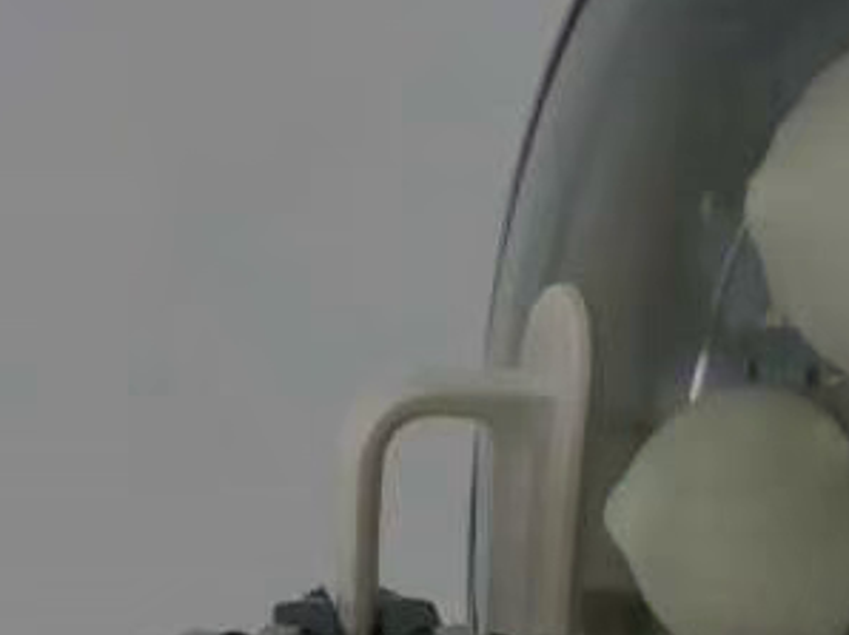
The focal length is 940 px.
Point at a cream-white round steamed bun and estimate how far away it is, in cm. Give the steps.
Location: (739, 505)
Endpoints: (662, 622), (845, 438)
Size in the image = sqrt((845 - 662)**2 + (622 - 438)**2) = 260 px
Actual size ~ 6.6 cm
Depth = focal length * actual size / size in the image = 940 * 6.6 / 260 = 23.9 cm
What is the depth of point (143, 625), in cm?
55.2
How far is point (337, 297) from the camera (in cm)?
53.0
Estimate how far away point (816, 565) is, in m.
0.223
